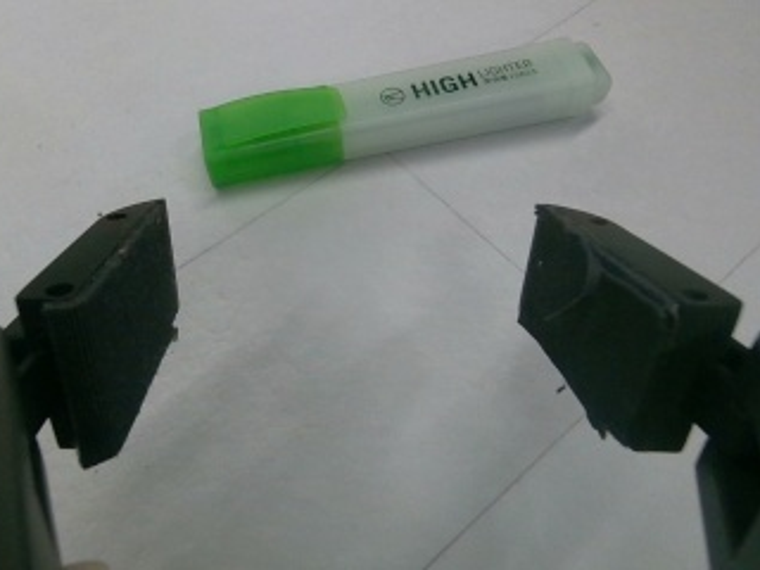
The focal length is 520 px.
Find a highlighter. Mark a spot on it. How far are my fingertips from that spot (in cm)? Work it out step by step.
Where the fingertips would meet: pixel (338, 262), depth ≈ 10.8 cm
Highlighter: pixel (288, 131), depth ≈ 14.3 cm
Ahead = object depth - fingertip depth = 14.3 - 10.8 = 3.5 cm
Right of the fingertips ≈ -1.2 cm
Down from the fingertips ≈ -3.8 cm
Distance = sqrt(ahead^2 + right^2 + down^2) = sqrt(3.5^2 + (-1.2)^2 + (-3.8)^2) = 5.3 cm
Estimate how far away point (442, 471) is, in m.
0.113
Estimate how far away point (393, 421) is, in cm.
11.9
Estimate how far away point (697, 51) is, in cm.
16.9
